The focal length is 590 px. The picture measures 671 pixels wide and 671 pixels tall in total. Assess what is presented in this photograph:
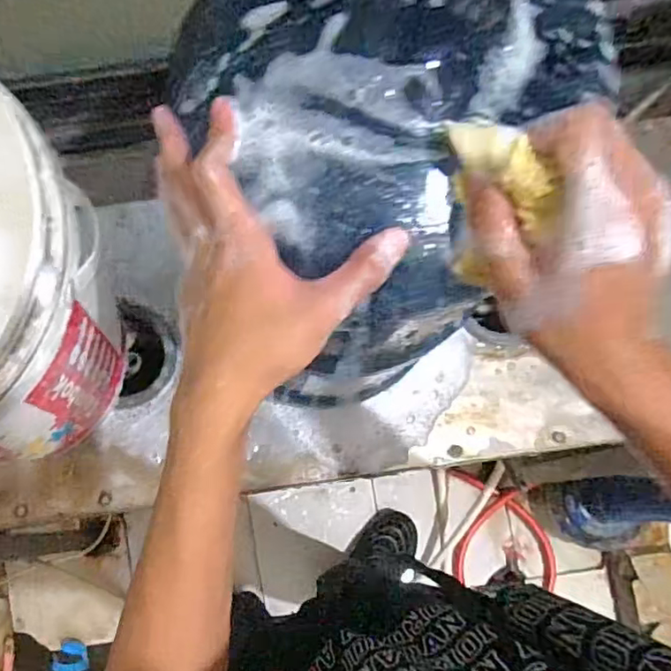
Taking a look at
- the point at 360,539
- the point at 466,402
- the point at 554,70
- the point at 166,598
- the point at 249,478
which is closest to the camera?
the point at 166,598

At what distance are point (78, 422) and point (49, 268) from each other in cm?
23.1

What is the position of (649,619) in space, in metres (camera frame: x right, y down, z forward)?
(0.643, 0.606, 1.296)

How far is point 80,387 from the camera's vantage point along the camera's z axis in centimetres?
51.2

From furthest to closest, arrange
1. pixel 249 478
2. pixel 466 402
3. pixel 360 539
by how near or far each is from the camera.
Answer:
pixel 360 539 > pixel 466 402 > pixel 249 478

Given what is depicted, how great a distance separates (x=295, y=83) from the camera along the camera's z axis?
33.4 centimetres

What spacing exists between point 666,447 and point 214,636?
257 mm

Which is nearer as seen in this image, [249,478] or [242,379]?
[242,379]

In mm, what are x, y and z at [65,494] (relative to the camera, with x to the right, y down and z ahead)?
(-310, 181, 614)

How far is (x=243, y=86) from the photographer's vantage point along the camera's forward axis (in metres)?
0.339

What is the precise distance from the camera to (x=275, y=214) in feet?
1.093

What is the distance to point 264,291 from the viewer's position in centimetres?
31.3

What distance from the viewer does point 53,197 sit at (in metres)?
0.396

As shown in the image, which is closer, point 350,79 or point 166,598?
point 166,598

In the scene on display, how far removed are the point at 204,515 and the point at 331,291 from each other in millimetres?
136

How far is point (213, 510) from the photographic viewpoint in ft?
1.014

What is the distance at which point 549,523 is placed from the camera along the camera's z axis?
1.388 meters

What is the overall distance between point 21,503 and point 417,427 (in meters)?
0.460

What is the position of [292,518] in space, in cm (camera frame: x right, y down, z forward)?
(-10.2, 42.6, 131.8)

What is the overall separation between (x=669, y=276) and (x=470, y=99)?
578 millimetres

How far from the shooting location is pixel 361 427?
0.680 m

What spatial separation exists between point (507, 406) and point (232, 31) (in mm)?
502
